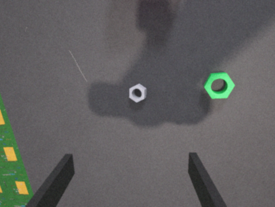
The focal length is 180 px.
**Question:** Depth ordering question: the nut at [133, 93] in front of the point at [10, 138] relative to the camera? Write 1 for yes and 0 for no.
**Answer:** 1

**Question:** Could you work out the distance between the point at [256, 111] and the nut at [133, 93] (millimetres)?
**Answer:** 141 millimetres

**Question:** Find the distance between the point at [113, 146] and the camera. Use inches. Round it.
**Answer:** 10 inches

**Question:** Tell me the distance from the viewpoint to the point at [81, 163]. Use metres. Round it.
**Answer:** 0.29 metres

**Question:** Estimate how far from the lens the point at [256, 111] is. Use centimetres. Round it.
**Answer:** 20 centimetres

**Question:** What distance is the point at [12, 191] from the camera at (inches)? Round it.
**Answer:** 62 inches

